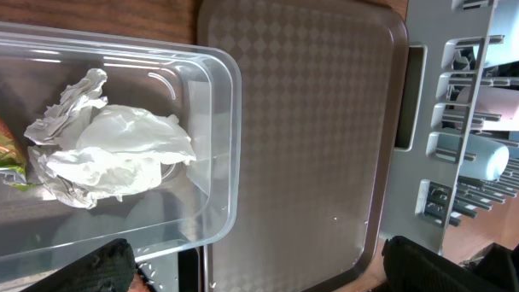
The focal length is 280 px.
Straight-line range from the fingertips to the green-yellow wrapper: 17 cm.
